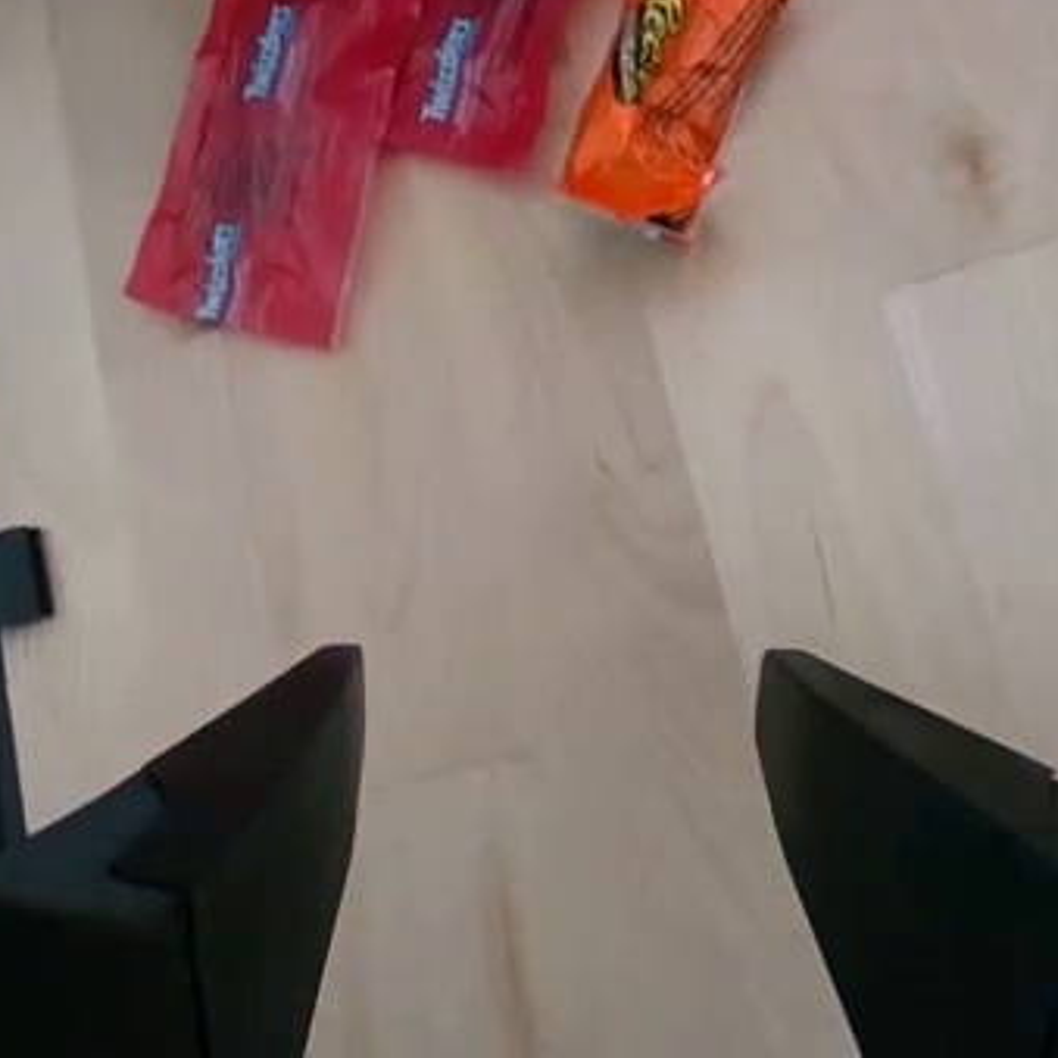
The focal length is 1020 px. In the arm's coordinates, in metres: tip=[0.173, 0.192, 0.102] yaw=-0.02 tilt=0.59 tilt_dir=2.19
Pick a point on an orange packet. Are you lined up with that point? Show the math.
Orange packet: pixel (656, 135)
Spot straight below the gripper: (716, 642)
Gap right in the image ≈ -0.007 m
Gap up in the image ≈ 0.103 m
Image right, in the arm's axes = (cos(yaw), sin(yaw)) = (cos(-0.02), sin(-0.02)) = (1.000, -0.020)
Image up, in the arm's axes = (-sin(yaw), cos(yaw)) = (0.020, 1.000)
Move = gap right × image right + gap up × image up = -0.007 × (1.000, -0.020) + 0.103 × (0.020, 1.000) = (-0.005, 0.103) m
New position = tip + move = (0.173, 0.192) + (-0.005, 0.103) = (0.168, 0.295) m
Length of the move = √((-0.005)² + 0.103²) = 0.103 m
Lined up (within 0.02 m)? 0.103 ≥ 0.02, so no
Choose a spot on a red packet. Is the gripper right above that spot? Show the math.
Red packet: pixel (254, 229)
Spot straight below the gripper: (716, 642)
Gap right in the image ≈ -0.110 m
Gap up in the image ≈ 0.102 m
Image right, in the arm's axes = (cos(yaw), sin(yaw)) = (cos(-0.02), sin(-0.02)) = (1.000, -0.020)
Image up, in the arm's axes = (-sin(yaw), cos(yaw)) = (0.020, 1.000)
Move = gap right × image right + gap up × image up = -0.110 × (1.000, -0.020) + 0.102 × (0.020, 1.000) = (-0.108, 0.104) m
New position = tip + move = (0.173, 0.192) + (-0.108, 0.104) = (0.065, 0.296) m
Length of the move = √((-0.108)² + 0.104²) = 0.150 m
Lined up (within 0.02 m)? 0.150 ≥ 0.02, so no
